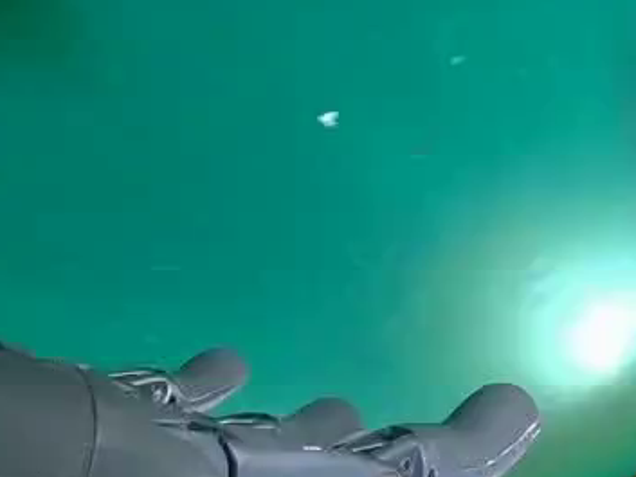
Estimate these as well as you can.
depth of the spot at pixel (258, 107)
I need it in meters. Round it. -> 0.21 m
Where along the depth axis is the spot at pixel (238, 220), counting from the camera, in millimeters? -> 223 mm
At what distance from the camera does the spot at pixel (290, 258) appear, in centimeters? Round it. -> 24 cm
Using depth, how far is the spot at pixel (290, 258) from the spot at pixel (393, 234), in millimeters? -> 38 mm
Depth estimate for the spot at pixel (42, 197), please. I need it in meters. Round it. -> 0.19 m
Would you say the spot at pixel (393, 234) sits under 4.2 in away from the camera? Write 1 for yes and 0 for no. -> 0
